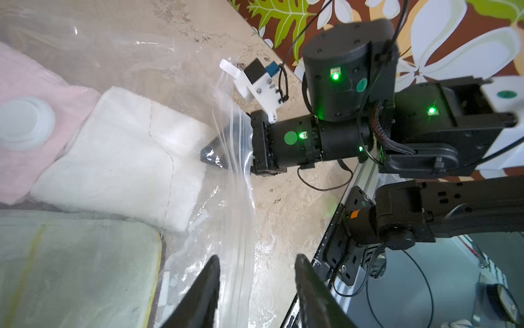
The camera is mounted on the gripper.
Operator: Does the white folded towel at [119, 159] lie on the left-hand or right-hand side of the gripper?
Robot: Left
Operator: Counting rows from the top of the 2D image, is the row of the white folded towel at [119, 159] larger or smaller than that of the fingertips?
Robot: Smaller
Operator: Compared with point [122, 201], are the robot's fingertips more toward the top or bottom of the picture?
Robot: Bottom
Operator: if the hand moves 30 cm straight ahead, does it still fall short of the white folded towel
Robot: No
